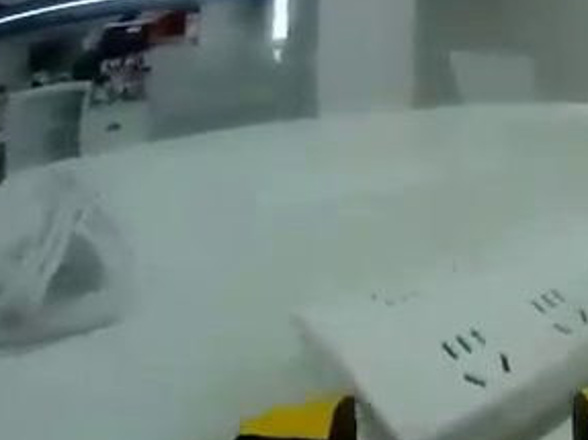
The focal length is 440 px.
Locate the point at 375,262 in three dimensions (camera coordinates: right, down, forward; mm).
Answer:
(48, 25, 251)

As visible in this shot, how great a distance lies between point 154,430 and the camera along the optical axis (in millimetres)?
147

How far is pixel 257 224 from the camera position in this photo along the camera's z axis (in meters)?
0.326

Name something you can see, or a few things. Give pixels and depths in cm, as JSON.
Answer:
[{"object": "power strip", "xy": [498, 348], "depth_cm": 13.1}]

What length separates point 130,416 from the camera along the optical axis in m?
0.154

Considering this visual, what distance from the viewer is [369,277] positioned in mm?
237

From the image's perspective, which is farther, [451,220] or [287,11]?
[287,11]

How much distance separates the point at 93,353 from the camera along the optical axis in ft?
0.635

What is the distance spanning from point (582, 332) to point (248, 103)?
1.046m

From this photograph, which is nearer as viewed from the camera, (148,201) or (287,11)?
(148,201)

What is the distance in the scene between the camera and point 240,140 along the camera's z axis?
0.642 metres

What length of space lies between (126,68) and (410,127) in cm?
399.2

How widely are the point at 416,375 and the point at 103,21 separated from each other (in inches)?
183.02

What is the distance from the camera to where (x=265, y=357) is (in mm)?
184

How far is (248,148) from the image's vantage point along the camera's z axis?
1.904 ft

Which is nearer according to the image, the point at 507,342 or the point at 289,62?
the point at 507,342

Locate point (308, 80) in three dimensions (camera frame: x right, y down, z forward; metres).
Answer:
(0.024, -0.356, 1.098)

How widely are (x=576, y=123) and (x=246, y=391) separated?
0.808 m
